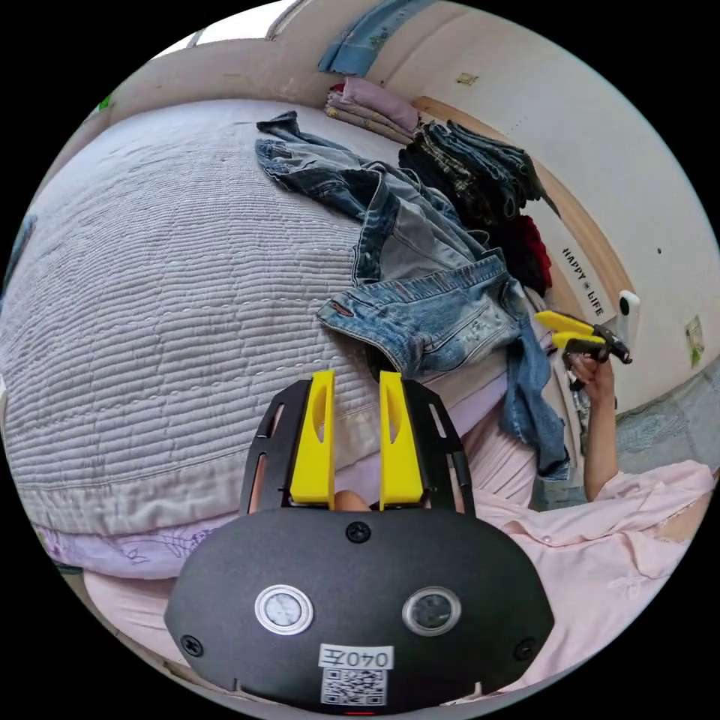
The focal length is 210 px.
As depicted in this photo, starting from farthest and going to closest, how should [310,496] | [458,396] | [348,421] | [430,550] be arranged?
[458,396] > [348,421] > [310,496] > [430,550]

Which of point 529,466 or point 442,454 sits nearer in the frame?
point 442,454

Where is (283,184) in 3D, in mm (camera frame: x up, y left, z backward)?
(304, 134, -258)

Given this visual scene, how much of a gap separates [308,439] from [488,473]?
443 mm

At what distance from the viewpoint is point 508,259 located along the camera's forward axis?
26.21 inches

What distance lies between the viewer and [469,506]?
5.8cm

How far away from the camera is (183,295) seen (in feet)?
0.470

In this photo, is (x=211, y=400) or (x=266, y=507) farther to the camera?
(x=211, y=400)

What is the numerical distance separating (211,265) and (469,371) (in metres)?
0.368

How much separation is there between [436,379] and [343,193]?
0.333 metres

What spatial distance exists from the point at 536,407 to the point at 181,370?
516 millimetres

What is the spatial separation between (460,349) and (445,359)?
3.2 centimetres

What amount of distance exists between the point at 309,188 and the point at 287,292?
8.81 inches

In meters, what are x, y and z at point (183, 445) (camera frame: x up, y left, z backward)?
(-0.058, 0.133, -0.113)

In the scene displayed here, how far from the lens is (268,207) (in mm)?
229

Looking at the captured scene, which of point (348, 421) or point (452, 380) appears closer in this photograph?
point (348, 421)

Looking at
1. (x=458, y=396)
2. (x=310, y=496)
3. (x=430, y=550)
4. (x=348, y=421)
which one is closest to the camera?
(x=430, y=550)

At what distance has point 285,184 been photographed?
0.839 feet

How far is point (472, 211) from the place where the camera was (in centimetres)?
57.6

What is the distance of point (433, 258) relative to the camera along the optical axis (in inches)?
12.80

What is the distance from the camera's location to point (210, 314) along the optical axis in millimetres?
153

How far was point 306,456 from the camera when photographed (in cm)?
7.3

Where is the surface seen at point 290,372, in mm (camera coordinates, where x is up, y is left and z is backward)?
(-5, 63, -175)
